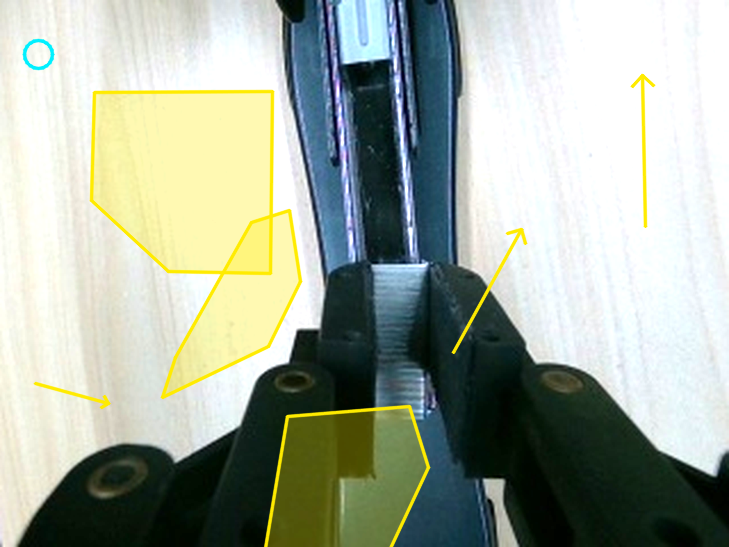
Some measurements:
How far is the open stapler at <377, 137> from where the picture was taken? Maybe 0.128 metres.
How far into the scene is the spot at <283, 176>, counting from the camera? 0.164 metres.
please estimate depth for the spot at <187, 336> It's roughly 0.168 metres from the lens.
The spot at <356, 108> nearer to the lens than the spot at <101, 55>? Yes
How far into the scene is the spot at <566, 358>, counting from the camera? I'd say 0.157 metres.
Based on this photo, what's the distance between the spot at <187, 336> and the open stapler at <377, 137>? About 0.094 metres, straight-line.
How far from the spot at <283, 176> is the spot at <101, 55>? Looks like 0.078 metres.
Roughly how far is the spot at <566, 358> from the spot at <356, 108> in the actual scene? Approximately 0.100 metres.
